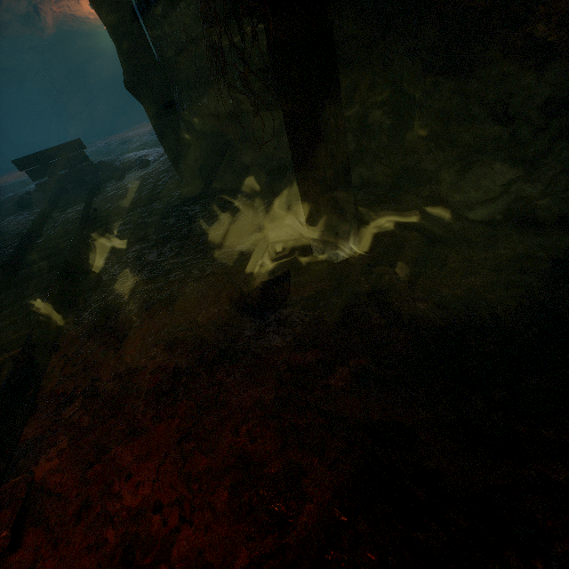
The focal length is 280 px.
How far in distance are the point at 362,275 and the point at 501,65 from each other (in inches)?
44.6

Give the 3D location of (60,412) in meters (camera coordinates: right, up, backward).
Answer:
(-1.01, -0.58, -1.28)

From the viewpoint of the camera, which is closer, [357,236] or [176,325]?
[176,325]

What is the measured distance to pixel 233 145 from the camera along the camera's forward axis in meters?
3.00

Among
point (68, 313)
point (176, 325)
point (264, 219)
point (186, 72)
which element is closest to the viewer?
point (176, 325)

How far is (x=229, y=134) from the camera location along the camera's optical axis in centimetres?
296

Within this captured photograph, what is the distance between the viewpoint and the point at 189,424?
43.1 inches

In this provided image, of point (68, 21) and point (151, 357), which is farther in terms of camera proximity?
point (68, 21)

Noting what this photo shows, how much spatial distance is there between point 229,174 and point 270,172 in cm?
53

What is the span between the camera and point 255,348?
4.29 feet

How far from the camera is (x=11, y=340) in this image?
6.21ft

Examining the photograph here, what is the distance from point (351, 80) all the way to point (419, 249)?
1299 millimetres

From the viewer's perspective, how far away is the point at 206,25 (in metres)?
1.37

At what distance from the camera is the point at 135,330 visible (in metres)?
1.57

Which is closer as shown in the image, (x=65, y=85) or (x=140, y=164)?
(x=140, y=164)

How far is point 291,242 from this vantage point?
2.11 m

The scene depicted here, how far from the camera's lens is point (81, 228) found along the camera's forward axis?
314 centimetres

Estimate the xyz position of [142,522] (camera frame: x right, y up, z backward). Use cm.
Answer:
(-47, -78, -93)

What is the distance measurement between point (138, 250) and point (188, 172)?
1.20 m

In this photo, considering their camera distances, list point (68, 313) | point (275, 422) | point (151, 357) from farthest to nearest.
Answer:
point (68, 313)
point (151, 357)
point (275, 422)

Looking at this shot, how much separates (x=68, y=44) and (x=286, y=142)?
2362 centimetres

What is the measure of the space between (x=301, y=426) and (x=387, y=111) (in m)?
2.10

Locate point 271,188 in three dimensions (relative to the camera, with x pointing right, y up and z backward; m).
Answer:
(-0.14, 1.02, -3.01)
